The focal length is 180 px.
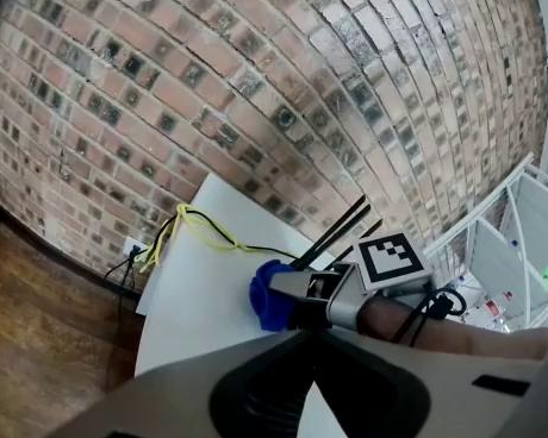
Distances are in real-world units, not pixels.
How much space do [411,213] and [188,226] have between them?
772mm

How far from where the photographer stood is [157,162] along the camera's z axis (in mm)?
436

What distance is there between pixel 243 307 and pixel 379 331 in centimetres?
19.0

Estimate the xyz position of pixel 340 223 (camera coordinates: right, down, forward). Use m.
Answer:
(0.131, 0.007, 0.340)

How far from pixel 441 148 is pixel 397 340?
2.246 feet

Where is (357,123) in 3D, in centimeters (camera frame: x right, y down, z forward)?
(20.9, -26.0, 41.2)

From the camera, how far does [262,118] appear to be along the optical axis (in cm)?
40.3

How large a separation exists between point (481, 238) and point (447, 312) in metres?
1.17

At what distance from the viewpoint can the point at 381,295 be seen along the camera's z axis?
13.3 cm

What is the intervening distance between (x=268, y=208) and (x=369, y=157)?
0.34 meters

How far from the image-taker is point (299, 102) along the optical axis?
1.263ft

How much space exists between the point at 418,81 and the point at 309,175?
0.42 metres

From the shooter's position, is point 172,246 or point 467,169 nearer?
point 172,246

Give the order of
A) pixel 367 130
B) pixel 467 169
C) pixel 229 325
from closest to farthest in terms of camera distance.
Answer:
pixel 229 325, pixel 367 130, pixel 467 169

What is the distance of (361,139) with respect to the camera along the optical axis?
0.44 metres

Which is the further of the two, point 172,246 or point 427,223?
point 427,223

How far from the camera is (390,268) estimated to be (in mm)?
134

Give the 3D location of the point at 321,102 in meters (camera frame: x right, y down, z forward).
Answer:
(0.101, -0.282, 0.386)

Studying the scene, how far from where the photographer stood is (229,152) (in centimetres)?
44.5

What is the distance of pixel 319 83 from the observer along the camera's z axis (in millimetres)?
360

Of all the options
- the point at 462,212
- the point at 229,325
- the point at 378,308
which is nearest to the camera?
the point at 378,308

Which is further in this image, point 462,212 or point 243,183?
point 462,212

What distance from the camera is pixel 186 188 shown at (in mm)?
486
